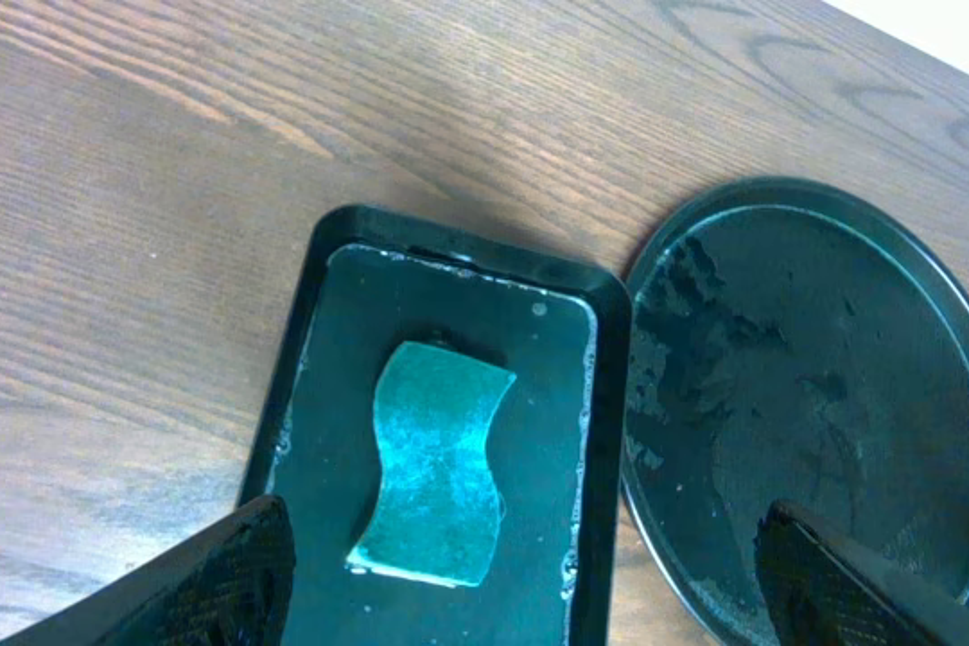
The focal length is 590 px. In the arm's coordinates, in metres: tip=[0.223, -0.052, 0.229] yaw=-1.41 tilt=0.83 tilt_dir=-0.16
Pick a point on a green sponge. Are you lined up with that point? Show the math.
Green sponge: at (427, 541)
Spot straight below the gripper: (383, 517)
Error right in the picture: about 0.023 m
Error up in the picture: about -0.011 m
Picture right, in the arm's axes = (cos(yaw), sin(yaw)) = (cos(-1.41), sin(-1.41)) = (0.160, -0.987)
Picture up, in the arm's axes = (-sin(yaw), cos(yaw)) = (0.987, 0.160)
Move = error right * picture right + error up * picture up = 0.023 * (0.160, -0.987) + (-0.011) * (0.987, 0.160) = (-0.007, -0.024) m
Target = tip + move = (0.223, -0.052) + (-0.007, -0.024) = (0.216, -0.076) m
Length of the move = sqrt((-0.007)^2 + (-0.024)^2) = 0.025 m
Lined up (within 0.02 m)? 0.025 >= 0.02, so no
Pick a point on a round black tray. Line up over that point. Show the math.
Round black tray: at (822, 392)
Spot straight below the gripper: (383, 517)
Error right in the picture: about 0.307 m
Error up in the picture: about 0.090 m
Picture right, in the arm's axes = (cos(yaw), sin(yaw)) = (cos(-1.41), sin(-1.41)) = (0.160, -0.987)
Picture up, in the arm's axes = (-sin(yaw), cos(yaw)) = (0.987, 0.160)
Move = error right * picture right + error up * picture up = 0.307 * (0.160, -0.987) + 0.090 * (0.987, 0.160) = (0.138, -0.289) m
Target = tip + move = (0.223, -0.052) + (0.138, -0.289) = (0.361, -0.341) m
Length of the move = sqrt(0.138^2 + (-0.289)^2) = 0.320 m
Lined up to begin with (within 0.02 m)? 0.320 >= 0.02, so no
